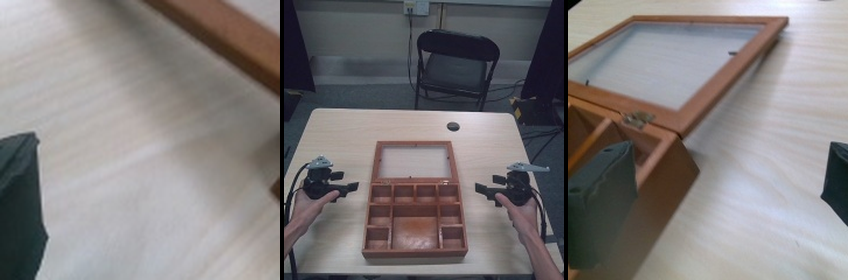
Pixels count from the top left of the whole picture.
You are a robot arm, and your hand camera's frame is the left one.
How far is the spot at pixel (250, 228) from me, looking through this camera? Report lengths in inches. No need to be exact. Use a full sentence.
Looking through the camera, the spot at pixel (250, 228) is about 7 in away.
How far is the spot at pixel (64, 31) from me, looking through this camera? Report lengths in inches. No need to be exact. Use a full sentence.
Looking through the camera, the spot at pixel (64, 31) is about 8 in away.
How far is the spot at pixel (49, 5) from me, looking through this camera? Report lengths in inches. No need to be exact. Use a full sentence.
Looking through the camera, the spot at pixel (49, 5) is about 8 in away.
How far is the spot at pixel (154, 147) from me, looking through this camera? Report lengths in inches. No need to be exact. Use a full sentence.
Looking through the camera, the spot at pixel (154, 147) is about 7 in away.
